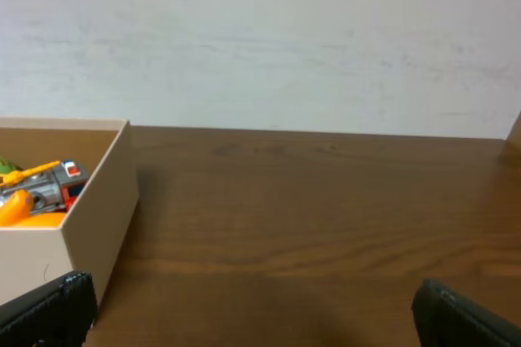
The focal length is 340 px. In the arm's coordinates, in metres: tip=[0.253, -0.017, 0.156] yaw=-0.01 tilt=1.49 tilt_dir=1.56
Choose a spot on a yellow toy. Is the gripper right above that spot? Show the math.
Yellow toy: pixel (14, 214)
Where the gripper would land: below the image
Gap right in the image: about -0.198 m
Gap up in the image: about 0.161 m
Image right, in the arm's axes = (cos(yaw), sin(yaw)) = (cos(-0.01), sin(-0.01)) = (1.000, -0.010)
Image up, in the arm's axes = (-sin(yaw), cos(yaw)) = (0.010, 1.000)
Move = gap right * image right + gap up * image up = -0.198 * (1.000, -0.010) + 0.161 * (0.010, 1.000) = (-0.196, 0.163) m
New position = tip + move = (0.253, -0.017) + (-0.196, 0.163) = (0.057, 0.146) m
Length of the move = sqrt((-0.196)^2 + 0.163^2) = 0.255 m
Lined up (within 0.02 m)? 0.255 >= 0.02, so no
